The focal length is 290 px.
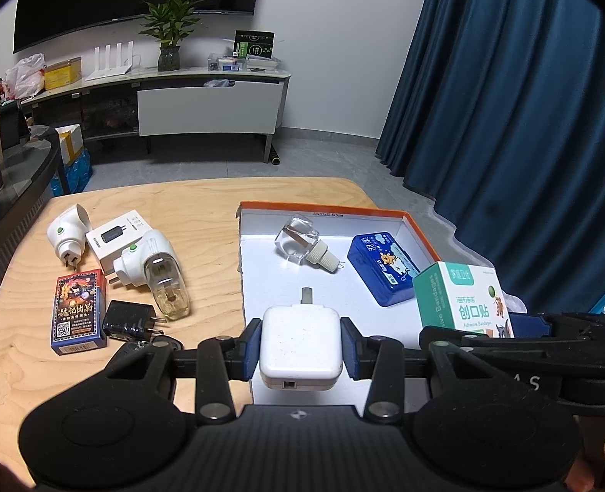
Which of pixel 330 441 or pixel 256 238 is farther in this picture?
pixel 256 238

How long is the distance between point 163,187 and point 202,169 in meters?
0.897

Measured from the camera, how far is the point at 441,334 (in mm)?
152

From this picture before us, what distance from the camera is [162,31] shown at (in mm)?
888

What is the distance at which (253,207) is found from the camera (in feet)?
1.111

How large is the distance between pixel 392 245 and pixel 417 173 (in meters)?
1.263

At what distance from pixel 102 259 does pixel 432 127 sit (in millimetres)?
1470

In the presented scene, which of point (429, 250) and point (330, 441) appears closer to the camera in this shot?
point (330, 441)

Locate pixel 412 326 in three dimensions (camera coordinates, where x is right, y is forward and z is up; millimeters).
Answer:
(124, 298, -89)

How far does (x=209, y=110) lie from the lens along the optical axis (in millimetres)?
1058

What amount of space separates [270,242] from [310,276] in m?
0.069

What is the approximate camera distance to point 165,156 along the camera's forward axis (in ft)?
4.197

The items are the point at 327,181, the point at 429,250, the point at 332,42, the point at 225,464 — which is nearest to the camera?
the point at 225,464

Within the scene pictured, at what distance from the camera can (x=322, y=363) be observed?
11.9 centimetres

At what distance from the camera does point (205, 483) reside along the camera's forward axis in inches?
1.36

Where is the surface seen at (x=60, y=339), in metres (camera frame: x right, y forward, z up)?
(-0.223, 0.183, -0.082)

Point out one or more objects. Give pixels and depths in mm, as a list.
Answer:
- black plug adapter (128, 320): 218 mm
- white square plastic charger (300, 348): 124 mm
- light wooden desk (202, 212): 384 mm
- dark card pack (77, 305): 214 mm
- cream cap (324, 256): 328 mm
- small white carton (117, 236): 282 mm

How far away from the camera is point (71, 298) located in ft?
0.711
